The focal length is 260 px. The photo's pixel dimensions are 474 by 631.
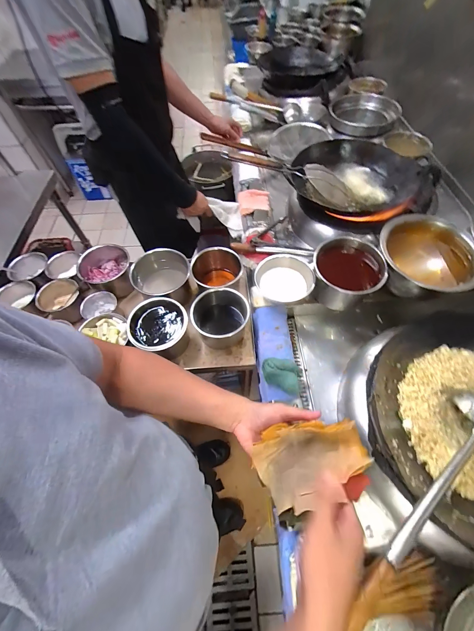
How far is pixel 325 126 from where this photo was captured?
1.234 metres

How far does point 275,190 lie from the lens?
1196 mm

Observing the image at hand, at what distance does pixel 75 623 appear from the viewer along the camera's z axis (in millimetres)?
157

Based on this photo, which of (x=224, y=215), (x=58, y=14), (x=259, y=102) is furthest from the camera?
(x=259, y=102)

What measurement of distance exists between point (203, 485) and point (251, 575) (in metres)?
1.082

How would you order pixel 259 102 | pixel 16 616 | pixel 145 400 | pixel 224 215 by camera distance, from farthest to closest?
pixel 259 102, pixel 224 215, pixel 145 400, pixel 16 616

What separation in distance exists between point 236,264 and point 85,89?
56.8 cm

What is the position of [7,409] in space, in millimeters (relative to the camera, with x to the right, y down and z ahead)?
(-155, 63, 174)

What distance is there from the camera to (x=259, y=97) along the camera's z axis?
1.366 metres

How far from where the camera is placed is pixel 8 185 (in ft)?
3.624

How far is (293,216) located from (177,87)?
0.636 m

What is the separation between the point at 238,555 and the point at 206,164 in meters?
1.931

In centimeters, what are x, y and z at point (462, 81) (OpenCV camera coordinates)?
(97.8, -101.5, 112.3)

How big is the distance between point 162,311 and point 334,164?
862mm

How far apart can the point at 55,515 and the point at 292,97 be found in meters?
1.845

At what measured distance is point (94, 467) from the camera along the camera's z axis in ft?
0.666

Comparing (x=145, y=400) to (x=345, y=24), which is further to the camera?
(x=345, y=24)

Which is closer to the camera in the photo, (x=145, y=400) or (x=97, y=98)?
(x=145, y=400)

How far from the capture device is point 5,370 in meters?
0.188

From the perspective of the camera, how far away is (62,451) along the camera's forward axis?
0.188 meters

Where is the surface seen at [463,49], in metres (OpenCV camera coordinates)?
(0.913, -1.074, 1.043)

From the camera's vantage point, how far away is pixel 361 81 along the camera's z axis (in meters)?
1.319

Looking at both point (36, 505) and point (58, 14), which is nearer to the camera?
point (36, 505)
